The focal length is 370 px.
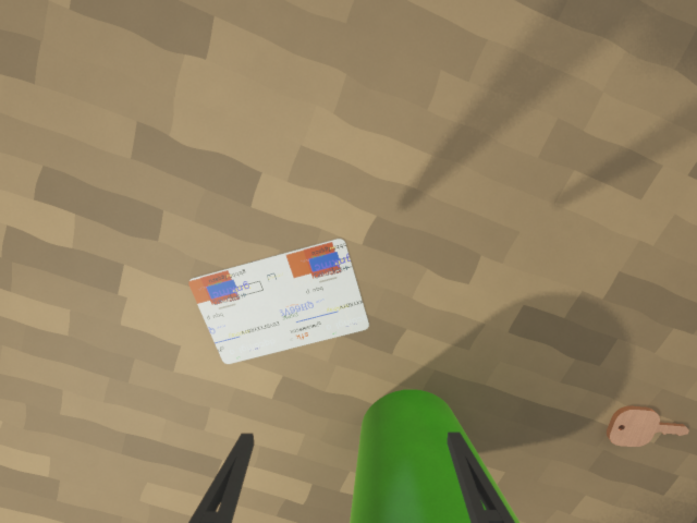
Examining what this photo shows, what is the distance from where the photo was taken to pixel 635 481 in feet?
0.803

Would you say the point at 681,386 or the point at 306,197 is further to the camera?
the point at 681,386

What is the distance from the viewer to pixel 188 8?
159 mm

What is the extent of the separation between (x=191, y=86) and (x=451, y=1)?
0.120 metres

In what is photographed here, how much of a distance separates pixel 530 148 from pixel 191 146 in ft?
0.531

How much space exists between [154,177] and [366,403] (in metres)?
0.170

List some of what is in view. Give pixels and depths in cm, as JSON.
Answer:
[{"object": "cup", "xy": [410, 463], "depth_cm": 16.3}, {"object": "card", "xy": [281, 302], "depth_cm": 20.2}, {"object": "key", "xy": [638, 426], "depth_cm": 22.7}]

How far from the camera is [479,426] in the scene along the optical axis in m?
0.230

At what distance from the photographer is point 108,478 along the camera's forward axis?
240 mm

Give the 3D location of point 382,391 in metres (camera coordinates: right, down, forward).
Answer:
(0.020, 0.077, 0.221)

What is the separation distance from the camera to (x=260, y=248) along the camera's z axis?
7.60 inches

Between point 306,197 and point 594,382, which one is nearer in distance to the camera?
point 306,197

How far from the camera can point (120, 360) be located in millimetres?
213

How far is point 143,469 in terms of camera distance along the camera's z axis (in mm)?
238

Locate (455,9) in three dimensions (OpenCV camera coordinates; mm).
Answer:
(46, -108, 160)

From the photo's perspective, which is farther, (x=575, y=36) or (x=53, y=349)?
(x=53, y=349)

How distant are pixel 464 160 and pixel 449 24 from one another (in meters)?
0.058

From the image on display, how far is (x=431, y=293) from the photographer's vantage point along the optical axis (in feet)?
0.662
